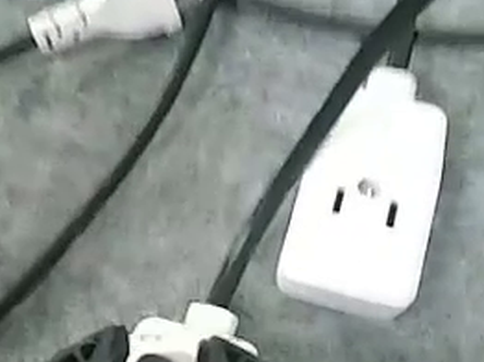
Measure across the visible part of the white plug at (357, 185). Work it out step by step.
Actual size ≈ 3.0 cm
Edge pixels: (304, 171), (434, 207)
Apparent size = √((434 - 304)² + (207 - 171)²) = 135 px
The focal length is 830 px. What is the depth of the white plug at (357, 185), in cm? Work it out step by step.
Depth = focal length · actual size / apparent size = 830 · 3.0 / 135 = 18.4 cm
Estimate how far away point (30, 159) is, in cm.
21.6
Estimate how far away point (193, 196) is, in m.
0.209
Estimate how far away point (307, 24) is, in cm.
22.8
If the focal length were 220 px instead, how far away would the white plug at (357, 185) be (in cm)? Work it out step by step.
Depth = focal length · actual size / apparent size = 220 · 3.0 / 135 = 4.9 cm
